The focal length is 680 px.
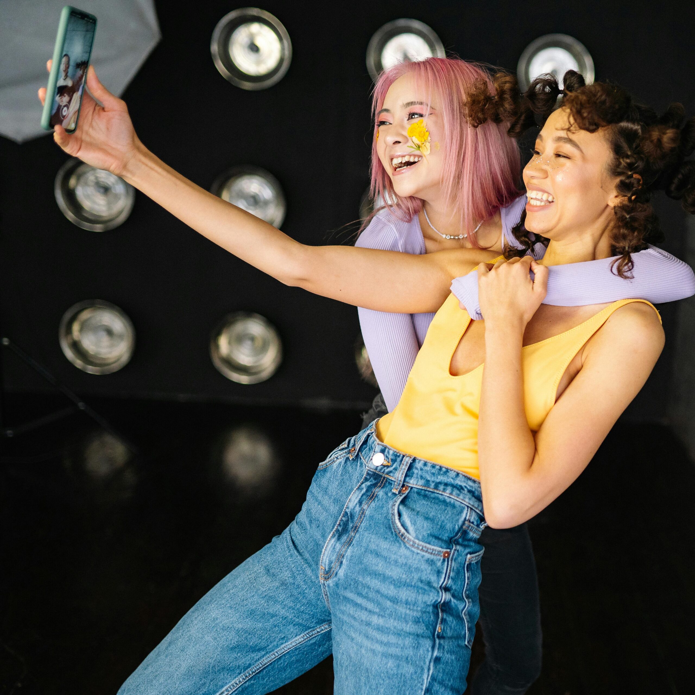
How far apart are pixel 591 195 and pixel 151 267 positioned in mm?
3250

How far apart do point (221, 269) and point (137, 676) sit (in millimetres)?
3024

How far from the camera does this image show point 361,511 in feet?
3.48

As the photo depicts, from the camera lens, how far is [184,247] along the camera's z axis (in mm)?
3934

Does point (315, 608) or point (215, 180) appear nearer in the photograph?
point (315, 608)

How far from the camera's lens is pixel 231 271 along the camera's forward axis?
13.0ft

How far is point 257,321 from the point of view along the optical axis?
3.96 metres

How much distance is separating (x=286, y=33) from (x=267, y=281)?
4.36 ft

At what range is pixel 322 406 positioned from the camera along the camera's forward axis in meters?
4.10

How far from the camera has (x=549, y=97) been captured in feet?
4.11

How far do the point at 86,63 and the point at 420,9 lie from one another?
2900mm

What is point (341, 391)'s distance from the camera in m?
4.10

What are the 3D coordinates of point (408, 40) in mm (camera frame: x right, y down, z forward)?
(316, -1595, 3533)

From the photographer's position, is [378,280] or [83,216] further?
[83,216]

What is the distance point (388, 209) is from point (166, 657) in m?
1.03

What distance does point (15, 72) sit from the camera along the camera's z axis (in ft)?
10.8

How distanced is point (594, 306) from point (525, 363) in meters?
0.15

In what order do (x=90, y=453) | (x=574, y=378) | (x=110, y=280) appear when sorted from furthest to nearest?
1. (x=110, y=280)
2. (x=90, y=453)
3. (x=574, y=378)

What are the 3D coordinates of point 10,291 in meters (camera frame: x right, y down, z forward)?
(-2.03, -0.34, 4.09)

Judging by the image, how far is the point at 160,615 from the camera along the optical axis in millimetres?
2307

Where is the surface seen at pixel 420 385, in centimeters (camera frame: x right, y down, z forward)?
(12, 6, 115)

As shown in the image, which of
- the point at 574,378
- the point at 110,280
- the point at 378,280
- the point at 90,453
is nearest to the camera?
the point at 574,378
